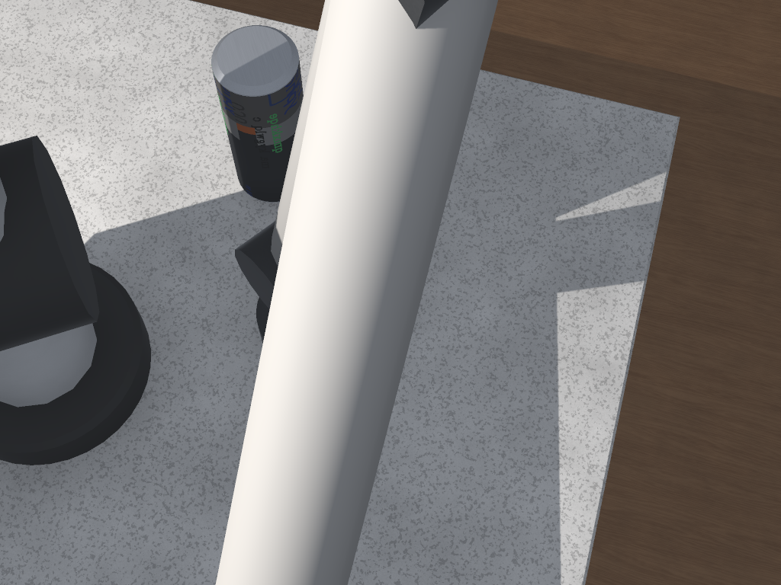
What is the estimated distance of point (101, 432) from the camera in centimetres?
63.3

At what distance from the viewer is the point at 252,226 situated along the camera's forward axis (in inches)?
28.22

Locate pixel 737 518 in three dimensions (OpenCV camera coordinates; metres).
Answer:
(0.475, 0.309, 1.395)

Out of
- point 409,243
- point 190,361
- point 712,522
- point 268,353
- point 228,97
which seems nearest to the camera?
point 409,243

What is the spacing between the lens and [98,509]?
24.84 inches

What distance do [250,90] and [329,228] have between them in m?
0.362

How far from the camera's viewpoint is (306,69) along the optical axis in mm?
775

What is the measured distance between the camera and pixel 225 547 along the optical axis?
31.9 cm

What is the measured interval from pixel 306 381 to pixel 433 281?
0.423 meters

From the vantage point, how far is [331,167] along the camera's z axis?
0.261 metres

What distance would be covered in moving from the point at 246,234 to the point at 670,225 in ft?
3.373

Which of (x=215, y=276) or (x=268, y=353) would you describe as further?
(x=215, y=276)

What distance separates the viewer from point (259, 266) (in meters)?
0.557

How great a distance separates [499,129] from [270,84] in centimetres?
21.2

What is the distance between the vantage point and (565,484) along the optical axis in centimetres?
64.1

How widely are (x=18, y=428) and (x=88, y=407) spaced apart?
43 mm

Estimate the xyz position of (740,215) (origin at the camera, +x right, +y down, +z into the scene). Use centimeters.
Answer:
(54.8, -12.0, 159.7)

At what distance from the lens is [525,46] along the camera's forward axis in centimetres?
173.3

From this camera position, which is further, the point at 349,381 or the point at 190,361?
the point at 190,361

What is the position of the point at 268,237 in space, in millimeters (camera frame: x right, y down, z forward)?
(-68, -31, 569)

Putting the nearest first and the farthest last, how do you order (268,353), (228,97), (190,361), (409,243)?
(409,243) < (268,353) < (228,97) < (190,361)

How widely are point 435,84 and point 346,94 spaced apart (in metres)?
0.022

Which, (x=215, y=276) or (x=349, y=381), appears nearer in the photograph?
(x=349, y=381)
